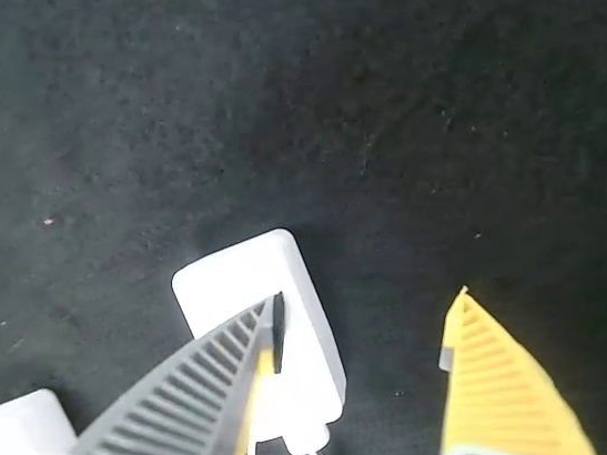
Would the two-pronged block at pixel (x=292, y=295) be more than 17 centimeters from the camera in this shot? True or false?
false
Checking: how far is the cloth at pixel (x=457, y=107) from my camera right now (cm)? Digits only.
12.2
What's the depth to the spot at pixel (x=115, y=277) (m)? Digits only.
0.142
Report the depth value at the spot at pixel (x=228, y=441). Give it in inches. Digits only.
3.5
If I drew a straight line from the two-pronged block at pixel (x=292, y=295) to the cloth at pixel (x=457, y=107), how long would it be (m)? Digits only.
0.060
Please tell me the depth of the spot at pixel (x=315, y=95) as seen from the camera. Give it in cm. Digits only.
12.6
